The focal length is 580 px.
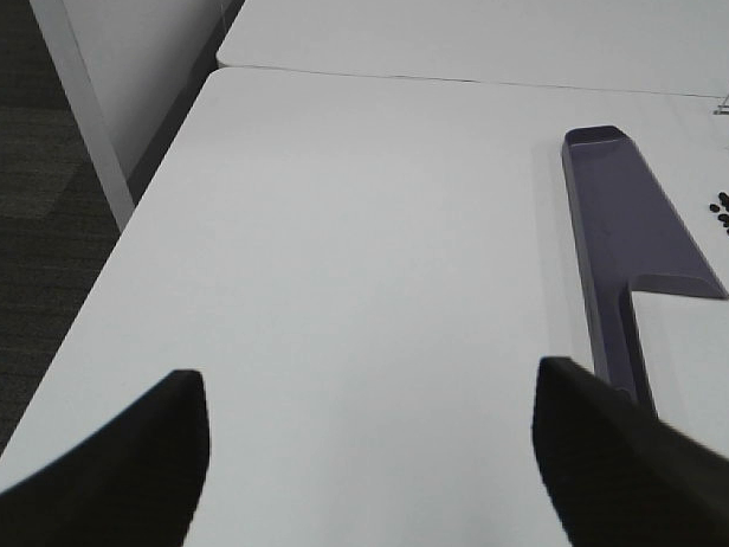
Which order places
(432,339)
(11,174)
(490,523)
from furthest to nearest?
(11,174)
(432,339)
(490,523)

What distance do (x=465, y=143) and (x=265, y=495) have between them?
1.243 feet

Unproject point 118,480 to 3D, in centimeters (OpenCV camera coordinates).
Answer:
(-3.4, 2.8, 8.2)

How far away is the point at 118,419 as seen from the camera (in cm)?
9.6

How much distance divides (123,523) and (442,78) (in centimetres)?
63.7

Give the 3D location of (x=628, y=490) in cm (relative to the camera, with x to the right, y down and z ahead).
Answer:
(3.8, 3.1, 8.5)

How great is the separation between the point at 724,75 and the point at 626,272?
0.351 meters

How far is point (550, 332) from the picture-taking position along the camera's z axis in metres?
0.440

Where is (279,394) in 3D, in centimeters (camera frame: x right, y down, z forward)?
(-5.8, 8.3, 40.6)

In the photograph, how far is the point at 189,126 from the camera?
0.599 meters

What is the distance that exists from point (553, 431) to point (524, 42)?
2.267 ft

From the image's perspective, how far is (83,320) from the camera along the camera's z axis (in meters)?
0.447

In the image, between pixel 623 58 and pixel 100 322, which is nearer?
pixel 100 322

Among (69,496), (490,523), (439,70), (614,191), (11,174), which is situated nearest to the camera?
(69,496)

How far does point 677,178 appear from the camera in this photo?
549 mm

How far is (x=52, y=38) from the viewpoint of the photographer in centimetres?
52.7

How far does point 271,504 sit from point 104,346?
0.174 metres

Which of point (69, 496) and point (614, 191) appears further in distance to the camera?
point (614, 191)

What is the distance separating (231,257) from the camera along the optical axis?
48.5 cm

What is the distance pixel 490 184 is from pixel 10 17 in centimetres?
243.2

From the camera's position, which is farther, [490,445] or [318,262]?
[318,262]

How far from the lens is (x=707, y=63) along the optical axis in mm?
677

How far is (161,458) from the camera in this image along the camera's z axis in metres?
0.097
